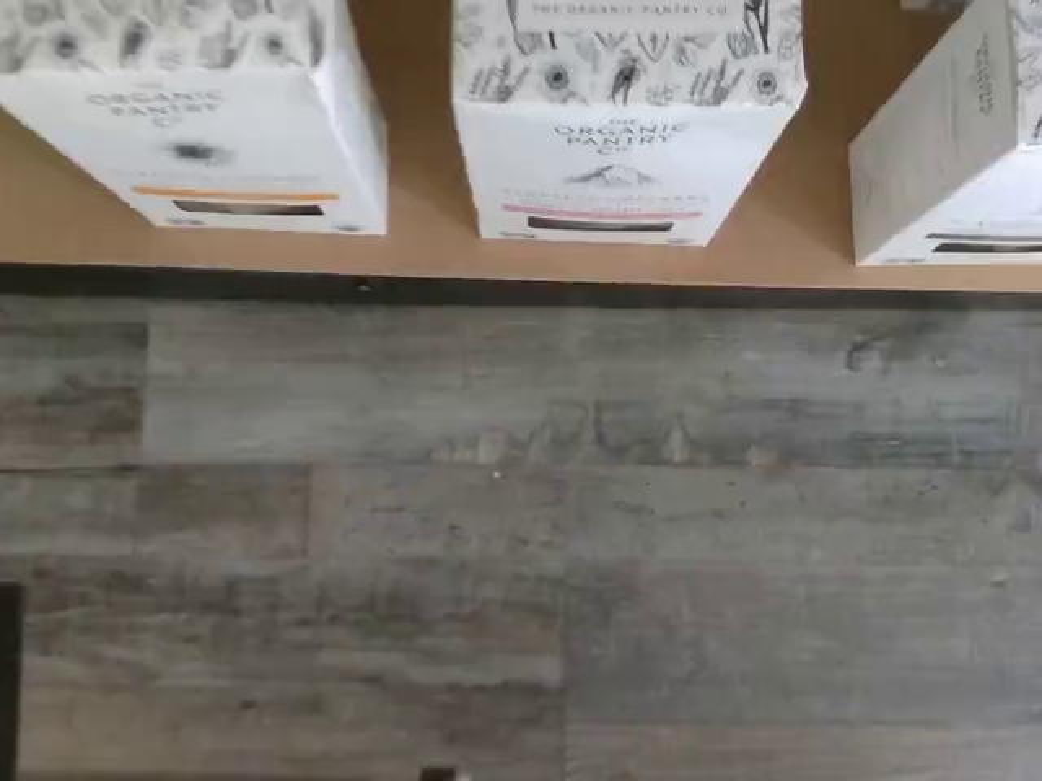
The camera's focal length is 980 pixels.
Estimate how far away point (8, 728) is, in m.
0.555
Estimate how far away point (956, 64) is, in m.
0.380
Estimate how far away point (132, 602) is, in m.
0.563
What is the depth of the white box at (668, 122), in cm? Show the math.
Physical span ≈ 11.7 cm
Endpoints: (458, 122), (787, 122)
Span in the image = 787 - 458 = 329 px
Depth = focal length * physical span / span in the image = 980 * 11.7 / 329 = 34.9 cm
